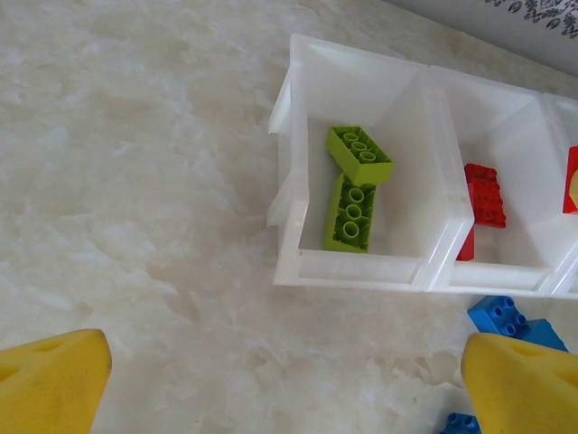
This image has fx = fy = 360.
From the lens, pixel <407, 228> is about 0.287 meters away.
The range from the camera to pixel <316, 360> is 0.260 meters.
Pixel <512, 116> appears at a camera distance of 0.340 meters.
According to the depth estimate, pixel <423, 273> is 0.264 meters from the camera.
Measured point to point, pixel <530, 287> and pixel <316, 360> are 0.192 meters apart.
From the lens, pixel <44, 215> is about 0.247 meters away.
